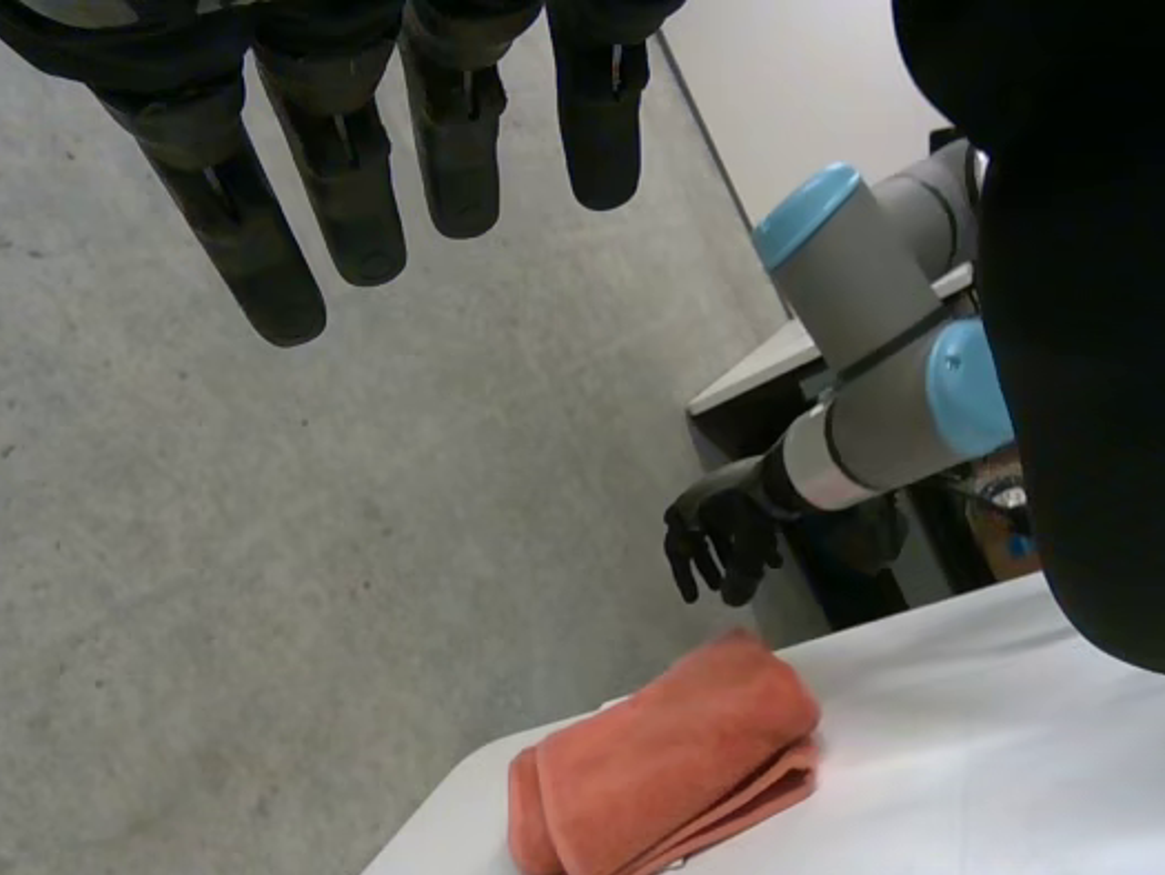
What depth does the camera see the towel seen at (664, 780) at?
The distance from the camera to the towel seen at (664, 780) is 57.6 centimeters.

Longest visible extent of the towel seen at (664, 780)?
From one end to the other, the towel seen at (664, 780) is roughly 22.3 centimeters.

